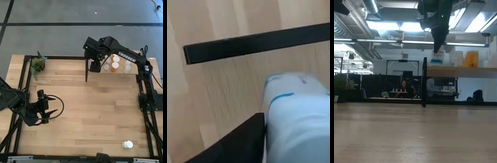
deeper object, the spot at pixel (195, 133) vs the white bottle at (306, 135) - the spot at pixel (195, 133)
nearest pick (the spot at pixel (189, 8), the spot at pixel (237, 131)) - the spot at pixel (237, 131)
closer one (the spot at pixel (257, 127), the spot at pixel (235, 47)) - the spot at pixel (257, 127)
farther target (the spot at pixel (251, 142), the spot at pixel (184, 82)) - the spot at pixel (184, 82)
